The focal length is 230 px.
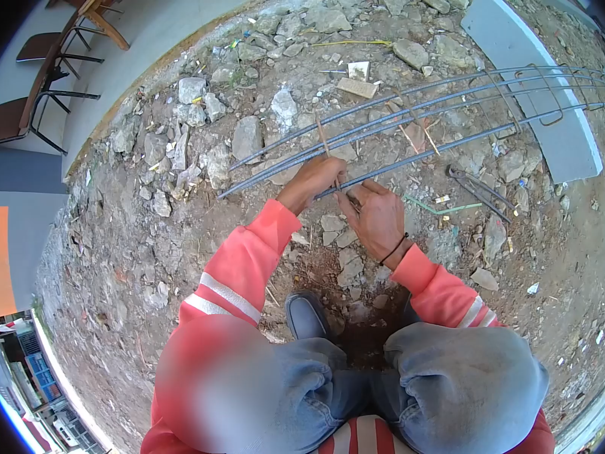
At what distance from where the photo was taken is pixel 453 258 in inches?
19.13

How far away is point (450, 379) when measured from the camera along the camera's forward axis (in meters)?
0.109

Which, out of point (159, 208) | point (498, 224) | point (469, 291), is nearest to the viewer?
point (469, 291)

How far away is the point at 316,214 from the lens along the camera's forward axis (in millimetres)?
549

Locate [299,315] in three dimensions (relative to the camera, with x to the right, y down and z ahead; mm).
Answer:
(-8, 210, 525)

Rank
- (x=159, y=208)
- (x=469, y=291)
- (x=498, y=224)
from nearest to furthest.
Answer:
1. (x=469, y=291)
2. (x=498, y=224)
3. (x=159, y=208)

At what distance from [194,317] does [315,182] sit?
0.250m

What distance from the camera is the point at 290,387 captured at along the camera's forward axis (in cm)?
15.5

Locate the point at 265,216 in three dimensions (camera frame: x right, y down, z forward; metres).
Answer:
(-0.052, -0.015, 0.323)

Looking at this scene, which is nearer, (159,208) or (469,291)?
(469,291)

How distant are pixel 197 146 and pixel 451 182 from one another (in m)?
0.737

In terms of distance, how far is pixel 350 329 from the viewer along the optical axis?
0.549 metres

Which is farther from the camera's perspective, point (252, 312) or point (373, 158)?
point (373, 158)

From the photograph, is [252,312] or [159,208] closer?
[252,312]

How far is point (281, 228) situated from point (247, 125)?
0.378 m

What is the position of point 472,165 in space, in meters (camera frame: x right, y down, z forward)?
(0.435, -0.160, 0.465)

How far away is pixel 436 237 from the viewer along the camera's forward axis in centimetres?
48.5

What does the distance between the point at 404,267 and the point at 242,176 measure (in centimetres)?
47.4

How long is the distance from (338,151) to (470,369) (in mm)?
512

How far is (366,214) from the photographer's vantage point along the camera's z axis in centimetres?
32.6

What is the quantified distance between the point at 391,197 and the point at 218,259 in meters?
0.261

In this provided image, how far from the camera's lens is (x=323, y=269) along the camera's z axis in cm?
55.2

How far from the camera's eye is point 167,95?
2.312 feet
